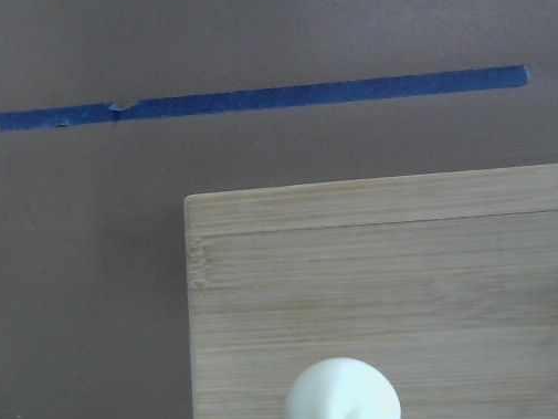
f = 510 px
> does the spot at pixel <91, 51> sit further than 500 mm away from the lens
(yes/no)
No
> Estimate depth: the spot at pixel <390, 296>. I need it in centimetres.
21.8 cm
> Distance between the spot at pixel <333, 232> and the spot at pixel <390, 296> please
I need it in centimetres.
3.7 cm
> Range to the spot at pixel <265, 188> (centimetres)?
23.1 cm
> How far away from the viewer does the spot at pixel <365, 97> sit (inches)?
9.5 in
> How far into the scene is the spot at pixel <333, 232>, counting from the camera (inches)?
8.8 in
